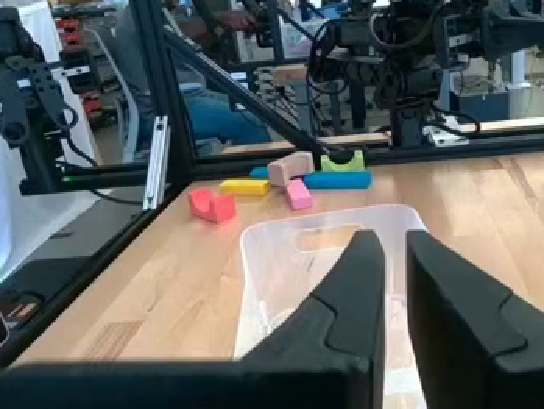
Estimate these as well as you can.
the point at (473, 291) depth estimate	0.073 metres
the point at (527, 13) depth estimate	0.530 metres
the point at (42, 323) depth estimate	0.491 metres
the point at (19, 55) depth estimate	0.774 metres
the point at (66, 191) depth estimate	0.889 metres
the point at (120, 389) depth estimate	0.039 metres
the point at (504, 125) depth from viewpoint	0.779 metres
